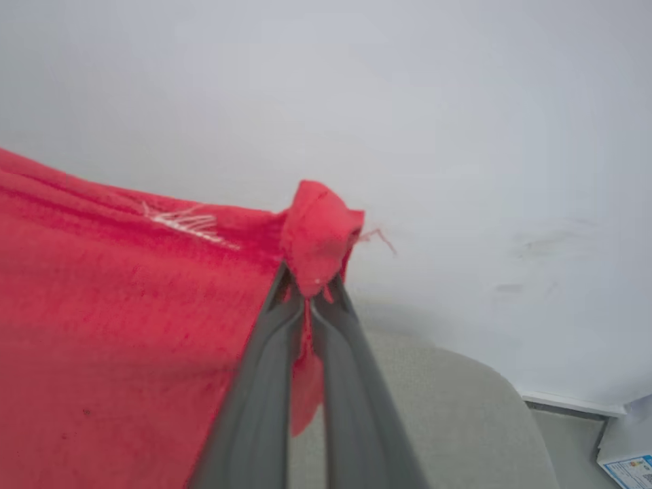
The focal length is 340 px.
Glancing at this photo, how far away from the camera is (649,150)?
0.36 m

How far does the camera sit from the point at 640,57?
0.30m

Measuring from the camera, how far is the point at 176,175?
41.0 centimetres

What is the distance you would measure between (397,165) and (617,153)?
9.08 inches

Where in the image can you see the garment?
(73, 305)

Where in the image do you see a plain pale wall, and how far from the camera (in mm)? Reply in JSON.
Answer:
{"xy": [482, 102], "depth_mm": 337}

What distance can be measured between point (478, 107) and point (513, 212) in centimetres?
15.0

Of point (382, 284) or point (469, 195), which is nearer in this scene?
point (469, 195)

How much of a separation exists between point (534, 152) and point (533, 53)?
105 mm

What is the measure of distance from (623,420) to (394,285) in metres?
0.65

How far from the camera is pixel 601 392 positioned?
2.313 feet

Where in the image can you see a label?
[640, 473]

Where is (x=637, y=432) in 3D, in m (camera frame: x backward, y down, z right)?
(-0.672, 0.378, 0.624)

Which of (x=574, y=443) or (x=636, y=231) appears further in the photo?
(x=574, y=443)

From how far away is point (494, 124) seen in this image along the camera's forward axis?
0.35 meters

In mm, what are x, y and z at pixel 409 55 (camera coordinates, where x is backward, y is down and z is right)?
(-312, -177, 78)

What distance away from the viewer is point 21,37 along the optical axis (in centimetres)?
30.4

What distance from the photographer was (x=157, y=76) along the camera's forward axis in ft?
1.08

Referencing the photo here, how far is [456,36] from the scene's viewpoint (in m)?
0.30

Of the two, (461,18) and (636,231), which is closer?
(461,18)
